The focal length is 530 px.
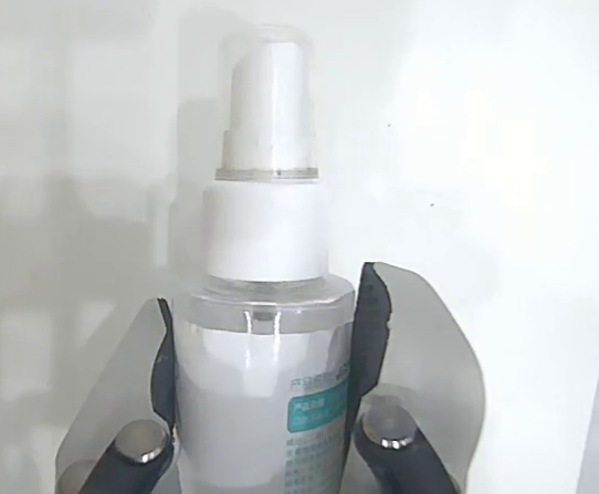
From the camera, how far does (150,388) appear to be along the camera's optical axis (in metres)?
0.092

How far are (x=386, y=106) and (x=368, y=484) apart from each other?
108 millimetres

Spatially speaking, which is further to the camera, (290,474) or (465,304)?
(465,304)

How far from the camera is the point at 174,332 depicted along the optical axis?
10.8 cm

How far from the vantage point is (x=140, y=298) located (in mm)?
160

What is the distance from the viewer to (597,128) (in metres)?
0.156

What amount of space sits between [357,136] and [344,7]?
1.36 inches

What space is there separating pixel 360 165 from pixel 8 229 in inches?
4.20

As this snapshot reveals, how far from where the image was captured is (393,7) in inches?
6.01

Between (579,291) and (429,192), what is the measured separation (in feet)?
0.178

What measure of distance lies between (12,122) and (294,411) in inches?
4.80

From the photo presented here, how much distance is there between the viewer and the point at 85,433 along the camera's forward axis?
0.084 m

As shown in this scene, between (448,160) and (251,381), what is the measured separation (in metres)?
0.094

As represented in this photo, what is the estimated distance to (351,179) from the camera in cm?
15.7

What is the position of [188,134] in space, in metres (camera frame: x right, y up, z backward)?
(-0.033, 0.031, -0.155)

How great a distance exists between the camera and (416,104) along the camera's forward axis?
15.5 cm

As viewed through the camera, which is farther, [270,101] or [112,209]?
[112,209]

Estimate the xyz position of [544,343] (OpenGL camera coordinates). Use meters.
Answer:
(0.074, -0.030, -0.161)

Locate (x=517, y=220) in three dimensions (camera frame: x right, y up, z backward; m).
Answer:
(0.062, 0.007, -0.158)

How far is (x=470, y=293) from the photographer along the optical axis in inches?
6.30
